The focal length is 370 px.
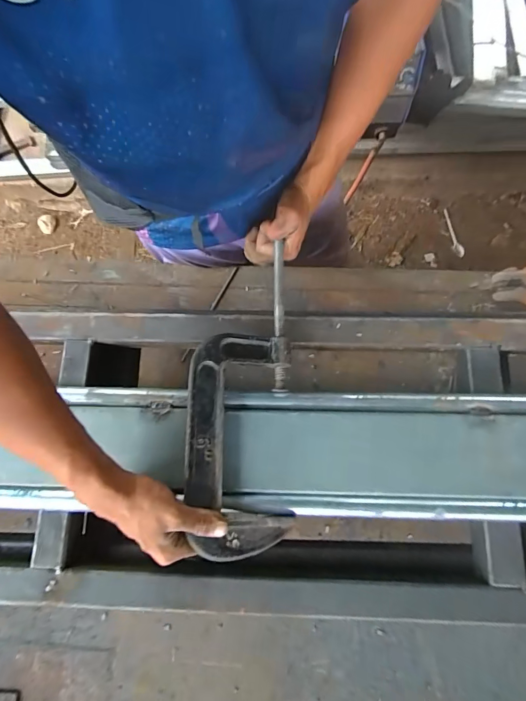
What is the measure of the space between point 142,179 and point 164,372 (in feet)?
1.136

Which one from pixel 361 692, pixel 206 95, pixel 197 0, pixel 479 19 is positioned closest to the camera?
pixel 197 0

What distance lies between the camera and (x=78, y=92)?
0.206 metres

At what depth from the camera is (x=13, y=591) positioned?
1.349 feet

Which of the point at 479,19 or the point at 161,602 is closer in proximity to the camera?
the point at 161,602

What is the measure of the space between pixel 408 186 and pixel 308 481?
4.294 feet

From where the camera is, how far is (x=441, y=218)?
4.733 ft

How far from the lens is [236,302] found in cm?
63.1

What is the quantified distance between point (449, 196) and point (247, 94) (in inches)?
57.09

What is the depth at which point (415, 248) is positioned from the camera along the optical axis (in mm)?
1421

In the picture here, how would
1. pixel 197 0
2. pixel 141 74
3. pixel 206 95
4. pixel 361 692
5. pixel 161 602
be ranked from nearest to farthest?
1. pixel 197 0
2. pixel 141 74
3. pixel 206 95
4. pixel 161 602
5. pixel 361 692

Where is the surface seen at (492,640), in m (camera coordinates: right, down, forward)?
(0.321, 0.406, 0.513)

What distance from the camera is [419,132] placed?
111.2cm

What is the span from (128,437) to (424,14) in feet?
1.745

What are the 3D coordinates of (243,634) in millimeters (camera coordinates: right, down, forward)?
(-28, 408, 526)

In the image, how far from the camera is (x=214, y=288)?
25.01 inches

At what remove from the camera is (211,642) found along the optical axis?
0.523m

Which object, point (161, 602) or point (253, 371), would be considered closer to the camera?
point (161, 602)

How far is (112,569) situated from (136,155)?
1.421 feet

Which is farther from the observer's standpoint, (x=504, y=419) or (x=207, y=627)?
(x=207, y=627)

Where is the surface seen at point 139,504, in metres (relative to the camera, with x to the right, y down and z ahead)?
(-0.117, 0.145, 0.346)

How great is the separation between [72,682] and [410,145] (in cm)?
146.3

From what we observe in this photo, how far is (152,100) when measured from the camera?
0.221m
